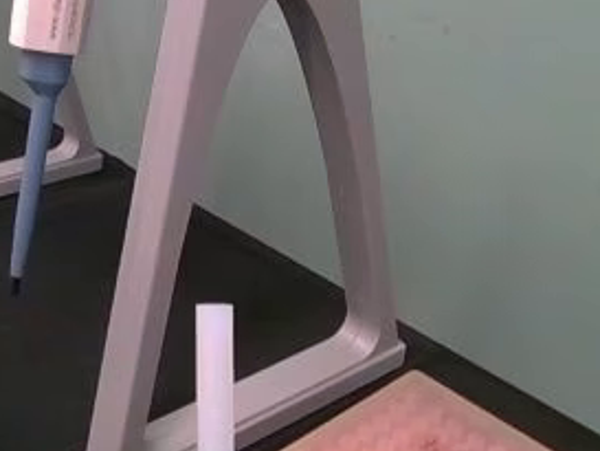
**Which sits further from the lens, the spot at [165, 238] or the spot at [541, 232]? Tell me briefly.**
The spot at [541, 232] is further away.

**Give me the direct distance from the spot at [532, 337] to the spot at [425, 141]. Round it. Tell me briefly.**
About 19 cm, straight-line.

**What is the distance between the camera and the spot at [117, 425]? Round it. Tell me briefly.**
33 cm, roughly.

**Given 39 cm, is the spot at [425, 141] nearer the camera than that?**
no

